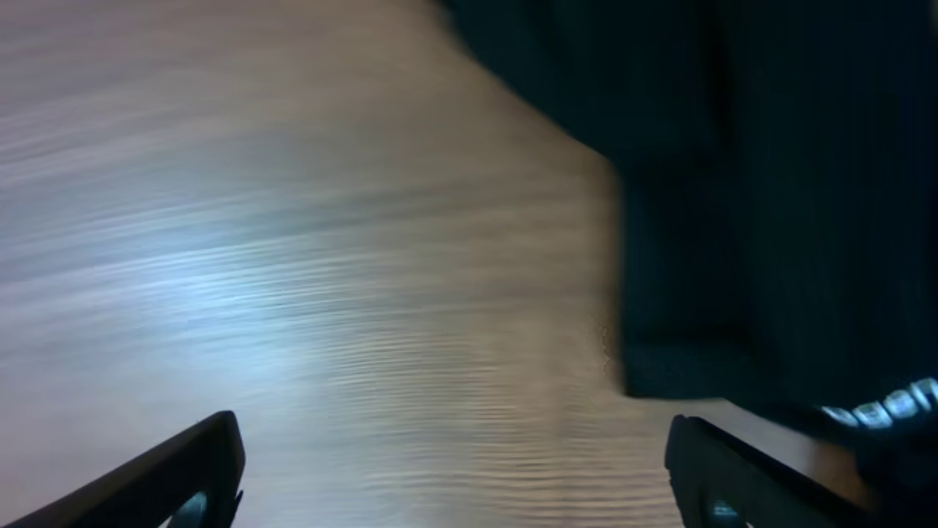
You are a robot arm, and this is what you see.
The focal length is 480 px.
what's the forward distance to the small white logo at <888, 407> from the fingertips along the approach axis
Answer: Roughly 3 cm.
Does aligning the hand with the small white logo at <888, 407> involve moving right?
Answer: Yes.
